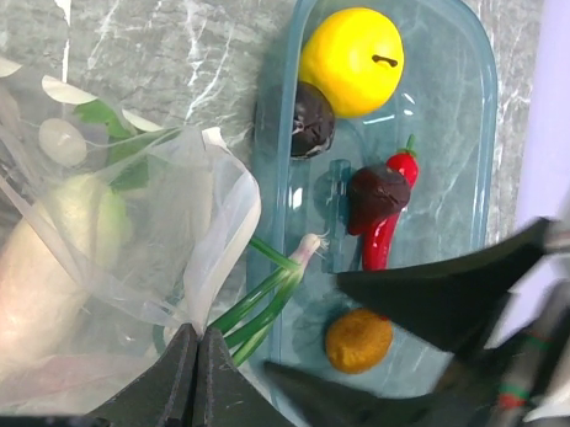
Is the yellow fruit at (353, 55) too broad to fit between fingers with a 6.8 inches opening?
Nope
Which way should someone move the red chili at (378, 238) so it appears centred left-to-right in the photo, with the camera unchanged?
Left
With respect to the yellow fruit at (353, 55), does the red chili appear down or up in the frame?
Down
